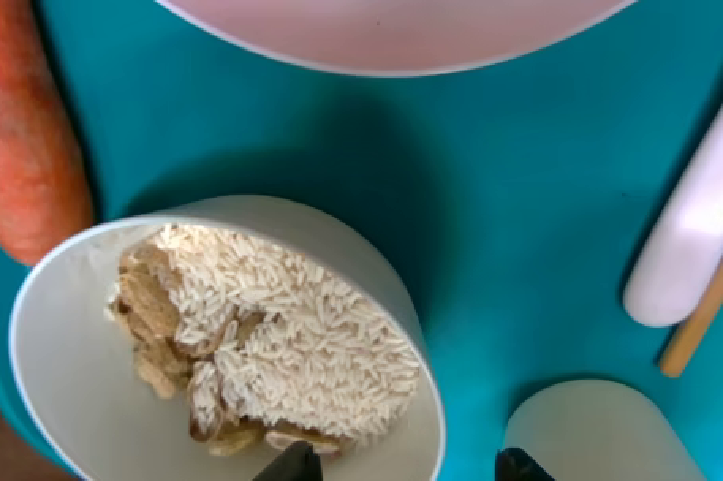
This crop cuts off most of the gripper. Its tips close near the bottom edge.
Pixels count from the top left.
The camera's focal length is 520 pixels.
**Question:** to reach the white bowl at x=116, y=429 do the jaws go right?
A) Yes
B) No
**Answer:** B)

**Question:** Distance of the carrot from the gripper fingertips?
A) 581 mm
B) 273 mm
C) 128 mm
**Answer:** C)

**Question:** What's the approach-axis offset to the white bowl at x=116, y=429 from the fingertips?
A) 263 mm
B) 56 mm
C) 122 mm
D) 26 mm
**Answer:** B)

